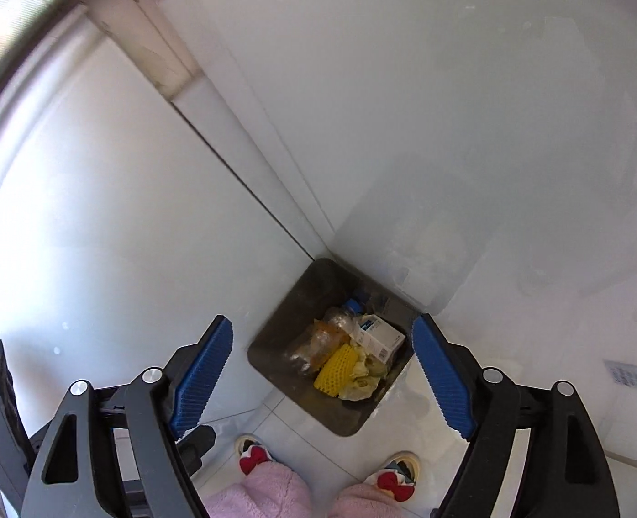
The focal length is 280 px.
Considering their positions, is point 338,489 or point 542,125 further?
point 338,489

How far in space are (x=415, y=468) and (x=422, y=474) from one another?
45 millimetres

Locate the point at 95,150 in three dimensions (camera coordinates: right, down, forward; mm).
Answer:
(-127, -60, 113)

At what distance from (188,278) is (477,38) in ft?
0.844

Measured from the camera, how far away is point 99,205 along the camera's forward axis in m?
0.134

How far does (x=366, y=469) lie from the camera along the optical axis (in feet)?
1.923

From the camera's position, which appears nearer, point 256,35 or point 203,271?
point 256,35

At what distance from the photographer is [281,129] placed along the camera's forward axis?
15.1 cm

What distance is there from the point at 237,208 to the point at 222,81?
4.75 inches

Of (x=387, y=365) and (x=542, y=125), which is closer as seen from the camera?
(x=542, y=125)

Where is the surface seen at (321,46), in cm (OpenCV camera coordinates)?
(0.1, -6.8, 7.1)

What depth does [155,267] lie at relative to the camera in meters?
0.198

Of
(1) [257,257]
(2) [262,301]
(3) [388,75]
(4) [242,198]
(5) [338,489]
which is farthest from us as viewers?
(5) [338,489]

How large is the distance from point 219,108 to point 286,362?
390 mm

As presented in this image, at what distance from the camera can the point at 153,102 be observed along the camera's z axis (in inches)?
4.98

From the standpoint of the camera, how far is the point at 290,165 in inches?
7.93

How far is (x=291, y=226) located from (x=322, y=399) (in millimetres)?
282

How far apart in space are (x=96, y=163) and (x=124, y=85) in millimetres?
48

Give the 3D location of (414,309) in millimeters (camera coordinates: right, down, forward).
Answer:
(128, 68, 356)

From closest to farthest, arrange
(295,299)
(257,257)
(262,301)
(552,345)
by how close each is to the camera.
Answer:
(552,345), (257,257), (262,301), (295,299)

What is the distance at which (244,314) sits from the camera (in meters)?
0.349

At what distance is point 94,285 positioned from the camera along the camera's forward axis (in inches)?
6.11

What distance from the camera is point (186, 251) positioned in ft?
0.716
